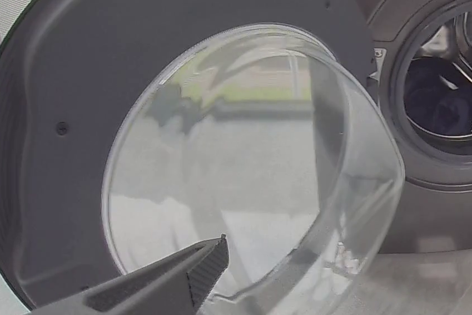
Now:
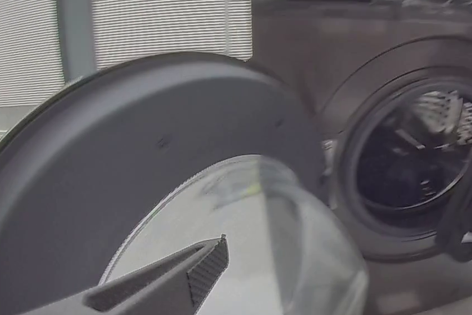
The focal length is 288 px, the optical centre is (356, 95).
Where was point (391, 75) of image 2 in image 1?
out of view
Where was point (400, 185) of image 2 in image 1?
[450, 118]
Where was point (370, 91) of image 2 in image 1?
[423, 2]
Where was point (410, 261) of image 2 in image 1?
[451, 196]
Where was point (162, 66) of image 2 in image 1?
out of view
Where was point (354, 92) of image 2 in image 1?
[407, 1]
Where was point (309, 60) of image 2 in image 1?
out of view
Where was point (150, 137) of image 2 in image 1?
out of view
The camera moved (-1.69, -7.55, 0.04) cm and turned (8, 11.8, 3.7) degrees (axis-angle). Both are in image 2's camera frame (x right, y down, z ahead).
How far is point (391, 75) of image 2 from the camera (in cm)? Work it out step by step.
Match in image 1: out of view, so can't triangulate
Estimated depth: about 43.4 cm
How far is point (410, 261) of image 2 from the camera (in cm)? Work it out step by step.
Match in image 1: (451, 196)
Lens distortion: too large to triangulate
Estimated depth: about 55.4 cm
